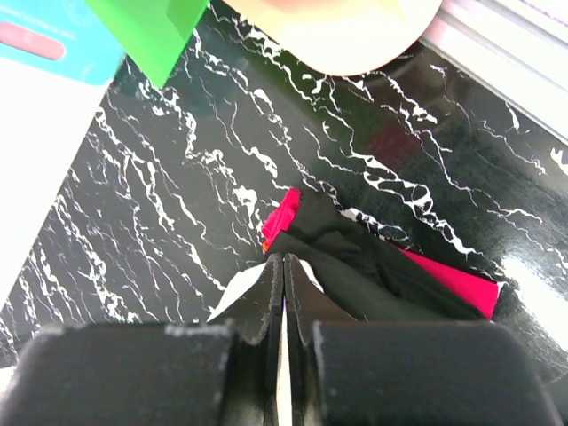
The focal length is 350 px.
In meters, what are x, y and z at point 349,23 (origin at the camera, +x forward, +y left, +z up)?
(0.356, -0.064, 0.200)

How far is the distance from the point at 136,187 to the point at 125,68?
20.1cm

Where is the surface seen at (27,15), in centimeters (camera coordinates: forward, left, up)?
(45.5, 34.4, 26.6)

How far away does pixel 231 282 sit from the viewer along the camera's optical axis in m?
0.45

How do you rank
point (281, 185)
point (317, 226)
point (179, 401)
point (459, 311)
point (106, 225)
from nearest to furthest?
point (179, 401) < point (459, 311) < point (317, 226) < point (281, 185) < point (106, 225)

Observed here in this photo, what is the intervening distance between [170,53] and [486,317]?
336 mm

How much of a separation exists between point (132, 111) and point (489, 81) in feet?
1.67

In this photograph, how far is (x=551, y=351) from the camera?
0.29 m

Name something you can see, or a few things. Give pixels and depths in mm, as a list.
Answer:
- black t-shirt (355,266): 335 mm

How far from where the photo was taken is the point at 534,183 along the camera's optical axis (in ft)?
0.98

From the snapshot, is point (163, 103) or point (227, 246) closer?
point (227, 246)

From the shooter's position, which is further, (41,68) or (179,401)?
(41,68)

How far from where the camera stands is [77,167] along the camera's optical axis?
0.65 metres

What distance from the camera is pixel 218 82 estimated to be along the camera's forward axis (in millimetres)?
473

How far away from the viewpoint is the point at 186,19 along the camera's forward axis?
0.24 metres

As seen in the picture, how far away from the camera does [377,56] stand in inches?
13.61

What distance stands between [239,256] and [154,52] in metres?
0.28

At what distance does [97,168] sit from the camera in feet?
2.04
